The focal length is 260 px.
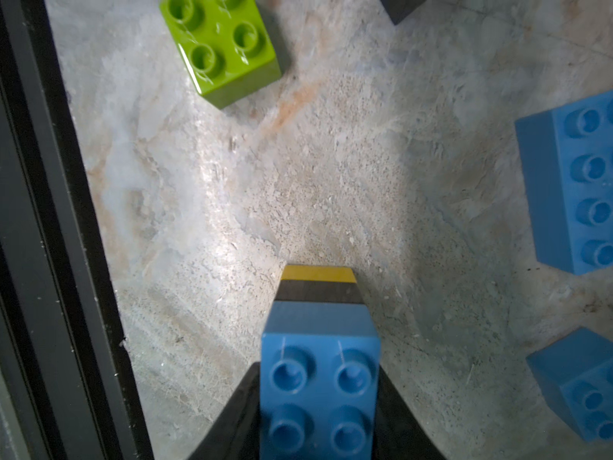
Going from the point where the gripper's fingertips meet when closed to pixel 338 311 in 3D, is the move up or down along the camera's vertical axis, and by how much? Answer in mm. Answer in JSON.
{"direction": "up", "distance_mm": 25}

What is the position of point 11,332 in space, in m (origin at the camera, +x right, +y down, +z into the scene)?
(-0.147, 0.047, 0.131)

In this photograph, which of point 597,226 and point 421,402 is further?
point 421,402

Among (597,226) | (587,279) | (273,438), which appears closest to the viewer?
(273,438)

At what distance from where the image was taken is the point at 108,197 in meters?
0.118

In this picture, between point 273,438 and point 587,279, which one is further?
point 587,279

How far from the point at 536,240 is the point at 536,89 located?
0.061 m

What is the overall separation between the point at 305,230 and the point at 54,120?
0.389 ft

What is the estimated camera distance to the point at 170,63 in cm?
10.7

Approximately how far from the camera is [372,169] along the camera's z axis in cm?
11.3

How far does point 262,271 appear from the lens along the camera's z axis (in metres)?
0.123

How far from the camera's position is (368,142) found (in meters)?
0.111

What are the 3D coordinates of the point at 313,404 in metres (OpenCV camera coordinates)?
(0.002, 0.044, 0.071)

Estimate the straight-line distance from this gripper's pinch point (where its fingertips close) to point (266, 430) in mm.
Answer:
27

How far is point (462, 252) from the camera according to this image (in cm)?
12.0

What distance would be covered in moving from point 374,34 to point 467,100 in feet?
0.152

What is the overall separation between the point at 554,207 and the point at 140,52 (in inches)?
7.04

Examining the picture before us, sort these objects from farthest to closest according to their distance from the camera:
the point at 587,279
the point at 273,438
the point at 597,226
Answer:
1. the point at 587,279
2. the point at 597,226
3. the point at 273,438

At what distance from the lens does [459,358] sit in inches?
5.12

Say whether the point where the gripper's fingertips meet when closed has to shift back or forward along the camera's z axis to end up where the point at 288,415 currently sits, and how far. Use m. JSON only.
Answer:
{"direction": "back", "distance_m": 0.027}

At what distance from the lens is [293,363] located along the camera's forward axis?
6.9cm

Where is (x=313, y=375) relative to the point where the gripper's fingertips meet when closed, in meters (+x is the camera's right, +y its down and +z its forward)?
(0.000, -0.013, -0.024)

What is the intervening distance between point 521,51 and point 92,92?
0.178m

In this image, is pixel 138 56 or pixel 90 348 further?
pixel 90 348

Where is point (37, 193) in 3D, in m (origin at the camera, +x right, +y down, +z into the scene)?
(-0.122, -0.016, 0.119)

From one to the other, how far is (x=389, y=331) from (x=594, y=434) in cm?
9.3

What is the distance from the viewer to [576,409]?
0.111 metres
